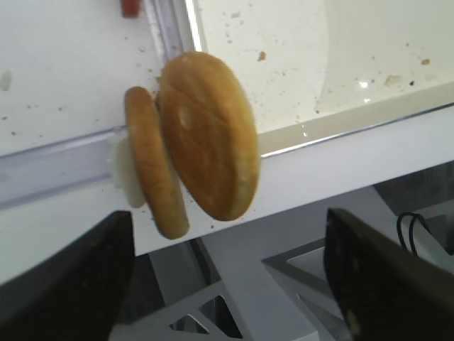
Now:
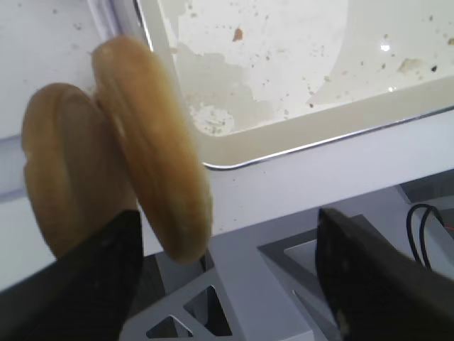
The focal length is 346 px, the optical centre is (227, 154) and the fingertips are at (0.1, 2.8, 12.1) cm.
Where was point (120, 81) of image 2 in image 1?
[199, 77]
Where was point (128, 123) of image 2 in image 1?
[197, 110]
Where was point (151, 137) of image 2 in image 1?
[224, 112]
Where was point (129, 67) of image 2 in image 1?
[207, 67]
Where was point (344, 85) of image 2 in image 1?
[343, 96]
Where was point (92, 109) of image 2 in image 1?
[155, 109]
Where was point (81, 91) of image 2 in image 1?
[150, 95]
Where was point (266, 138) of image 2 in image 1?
[284, 136]
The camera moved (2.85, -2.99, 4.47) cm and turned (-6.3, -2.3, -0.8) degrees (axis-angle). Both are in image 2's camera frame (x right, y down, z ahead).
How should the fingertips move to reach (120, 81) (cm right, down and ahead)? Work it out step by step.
Match in image 1: (199, 77)
Lens distortion: small
Without the rotation = (199, 77) rotated by (6.3, 2.3, 0.8) degrees = (214, 36)
Disparity in x = 214 - 120 = 94 px
Pixels from centre = 214 - 227 = -13 px
Depth = (focal length · move right - pixels from centre · move ahead) / disparity = (346 · 2.85 - (-13) · 4.47) / 94 = (986.1 - (-58.11)) / 94 = 1044.21 / 94 = 11.1 cm
Right of the camera = (x - centre x) · depth / focal length = (120 - 227) · 11.1 / 346 = -3.4 cm
Down from the camera = (y - centre y) · depth / focal length = (81 - 154) · 11.1 / 346 = -2.3 cm
Offset = (right, down, depth) - fingertips = (-3.4, -2.3, 11.1) - (0.1, 2.8, 12.1) = (-3.5, -5.1, -1.0) cm
Between the fingers? no
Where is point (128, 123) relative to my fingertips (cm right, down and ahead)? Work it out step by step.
Match in image 1: (197, 110)
Lens distortion: small
Without the rotation = (197, 110) rotated by (6.3, 2.3, 0.8) degrees = (211, 70)
Disparity in x = 211 - 128 = 83 px
Pixels from centre = 211 - 227 = -16 px
Depth = (focal length · move right - pixels from centre · move ahead) / disparity = (346 · 2.85 - (-16) · 4.47) / 83 = (986.1 - (-71.52)) / 83 = 1057.62 / 83 = 12.7 cm
Right of the camera = (x - centre x) · depth / focal length = (128 - 227) · 12.7 / 346 = -3.6 cm
Down from the camera = (y - centre y) · depth / focal length = (123 - 154) · 12.7 / 346 = -1.1 cm
Offset = (right, down, depth) - fingertips = (-3.6, -1.1, 12.7) - (0.1, 2.8, 12.1) = (-3.7, -3.9, 0.6) cm
Between the fingers? no
